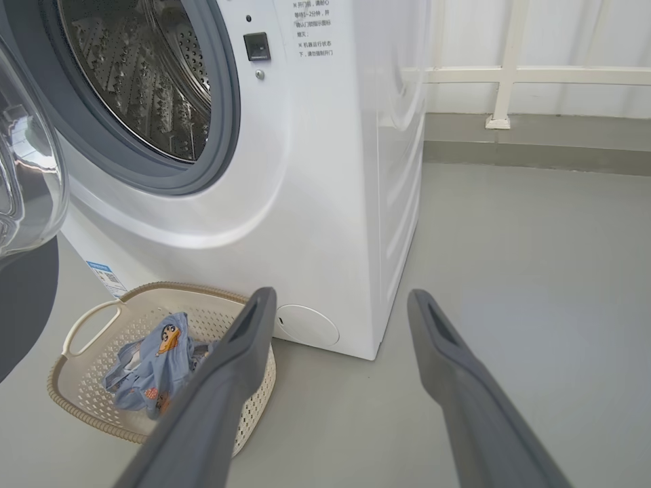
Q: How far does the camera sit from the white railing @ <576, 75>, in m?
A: Roughly 0.868 m from the viewpoint.
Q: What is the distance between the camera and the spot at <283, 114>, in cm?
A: 32.5 cm, roughly.
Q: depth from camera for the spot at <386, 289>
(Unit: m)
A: Looks like 0.528 m.
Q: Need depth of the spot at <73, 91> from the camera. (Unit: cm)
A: The depth is 44.6 cm.
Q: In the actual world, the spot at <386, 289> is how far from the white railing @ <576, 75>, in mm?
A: That's roughly 847 mm.
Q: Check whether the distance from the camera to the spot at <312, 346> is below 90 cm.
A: Yes
